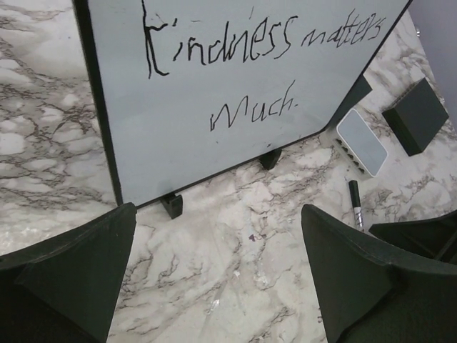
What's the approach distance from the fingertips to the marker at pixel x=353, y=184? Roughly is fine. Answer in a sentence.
In the pointing direction, the distance still to close between the jaws and the marker at pixel x=353, y=184 is 0.18 metres.
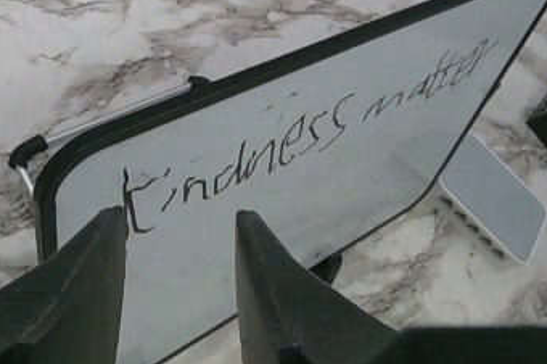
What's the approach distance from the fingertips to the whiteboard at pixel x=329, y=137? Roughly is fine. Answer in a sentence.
In the pointing direction, the distance still to close between the jaws and the whiteboard at pixel x=329, y=137 is 0.10 metres.
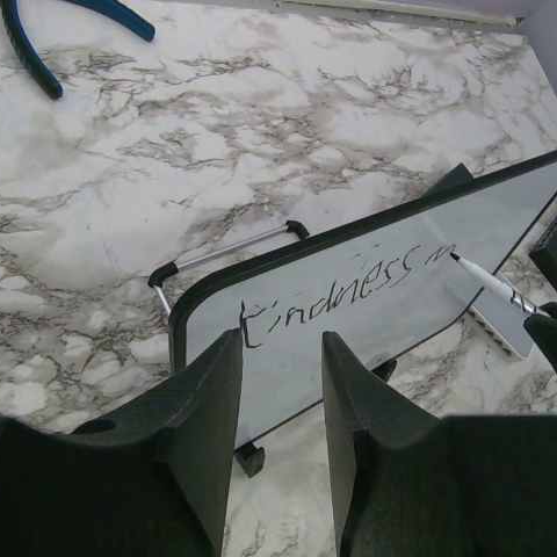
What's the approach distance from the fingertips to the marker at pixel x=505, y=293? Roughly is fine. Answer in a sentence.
In the pointing direction, the distance still to close between the jaws and the marker at pixel x=505, y=293 is 0.09 metres.
